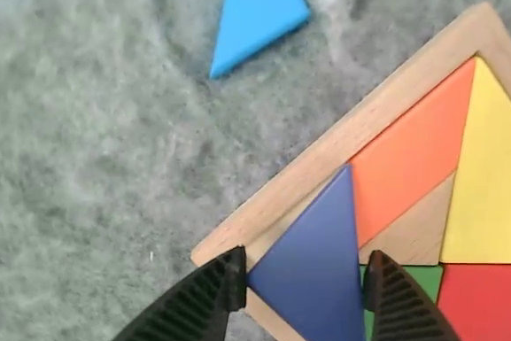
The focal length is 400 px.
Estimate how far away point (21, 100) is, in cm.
12.3
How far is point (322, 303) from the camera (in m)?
0.126
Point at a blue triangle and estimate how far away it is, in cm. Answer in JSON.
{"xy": [305, 276], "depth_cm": 12.4}
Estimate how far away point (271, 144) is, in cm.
13.4
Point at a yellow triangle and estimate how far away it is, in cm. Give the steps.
Position in the image: (502, 220)
Opposite edges: (499, 262), (501, 86)
Span in pixels = sqrt((501 - 499)^2 + (262 - 86)^2) = 176 px
Real span: about 6.0 cm
Depth = focal length * real span / span in pixels = 400 * 6.0 / 176 = 13.6 cm
